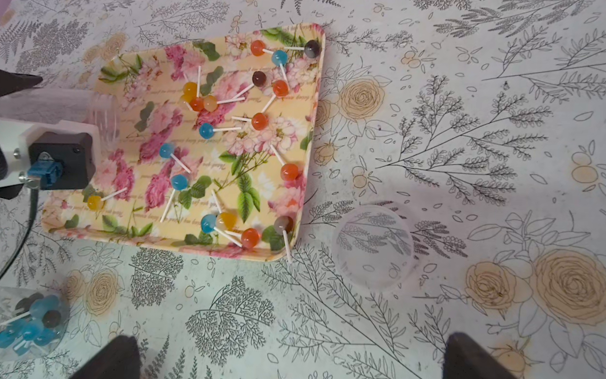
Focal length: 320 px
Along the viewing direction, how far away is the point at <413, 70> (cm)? ~27.5 cm
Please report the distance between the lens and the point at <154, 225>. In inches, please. ~11.9 in
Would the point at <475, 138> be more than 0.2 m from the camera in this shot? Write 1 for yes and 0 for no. 1
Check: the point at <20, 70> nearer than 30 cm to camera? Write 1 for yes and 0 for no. 0
